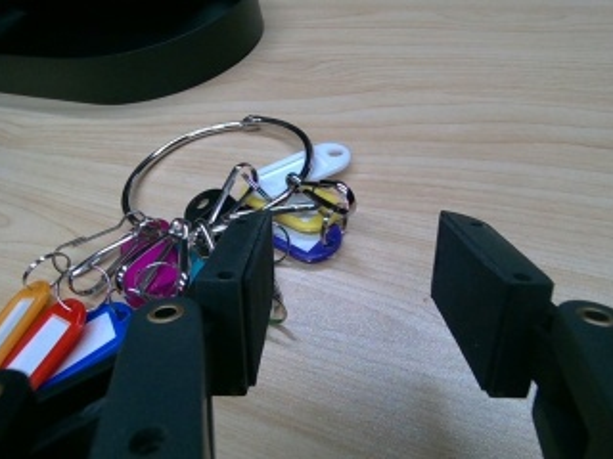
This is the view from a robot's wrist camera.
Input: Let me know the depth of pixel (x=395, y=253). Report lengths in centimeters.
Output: ~15.4 cm
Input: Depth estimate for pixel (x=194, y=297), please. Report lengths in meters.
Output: ~0.074 m
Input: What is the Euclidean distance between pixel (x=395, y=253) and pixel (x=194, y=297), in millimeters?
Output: ~95 mm
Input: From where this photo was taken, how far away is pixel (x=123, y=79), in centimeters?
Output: ~24.2 cm
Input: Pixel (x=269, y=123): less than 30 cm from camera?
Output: yes
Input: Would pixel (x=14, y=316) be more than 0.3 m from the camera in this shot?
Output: no
